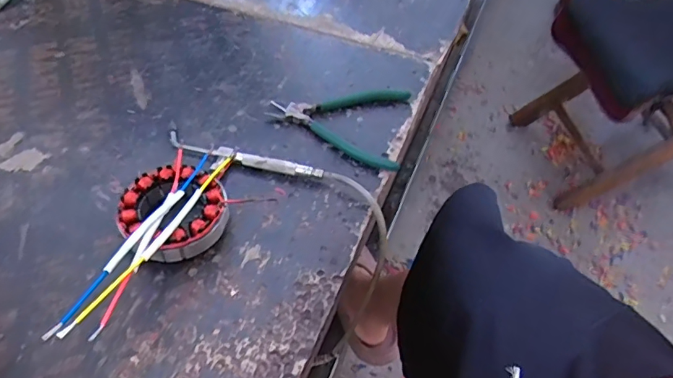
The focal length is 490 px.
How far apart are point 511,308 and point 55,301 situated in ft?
1.128

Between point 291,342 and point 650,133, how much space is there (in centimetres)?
128.9

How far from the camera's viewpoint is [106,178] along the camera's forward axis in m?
0.453

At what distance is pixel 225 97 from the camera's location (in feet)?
1.780

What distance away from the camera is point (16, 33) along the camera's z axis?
59.4 centimetres

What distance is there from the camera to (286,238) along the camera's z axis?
42.0 centimetres

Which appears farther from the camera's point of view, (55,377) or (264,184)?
(264,184)

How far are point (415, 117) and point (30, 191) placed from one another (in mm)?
389

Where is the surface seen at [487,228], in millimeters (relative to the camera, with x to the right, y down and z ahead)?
(131, 34, 432)

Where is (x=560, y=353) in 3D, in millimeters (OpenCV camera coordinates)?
(158, 117, 356)

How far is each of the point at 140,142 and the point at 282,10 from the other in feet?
1.023

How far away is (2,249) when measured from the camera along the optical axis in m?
0.390

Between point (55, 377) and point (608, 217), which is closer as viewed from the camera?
point (55, 377)

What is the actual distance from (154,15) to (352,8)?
0.270m

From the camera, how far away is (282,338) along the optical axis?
14.06 inches

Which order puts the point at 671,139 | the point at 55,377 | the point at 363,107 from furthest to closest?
the point at 671,139 → the point at 363,107 → the point at 55,377

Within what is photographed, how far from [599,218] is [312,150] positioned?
3.027 ft

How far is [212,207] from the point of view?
39.8 cm

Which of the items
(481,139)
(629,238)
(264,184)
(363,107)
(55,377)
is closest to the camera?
(55,377)

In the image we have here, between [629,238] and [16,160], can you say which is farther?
[629,238]

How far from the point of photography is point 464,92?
141.9 centimetres

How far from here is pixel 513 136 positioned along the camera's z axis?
1345 mm

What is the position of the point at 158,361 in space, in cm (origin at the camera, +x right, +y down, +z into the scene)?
(-12.5, 12.1, 34.0)
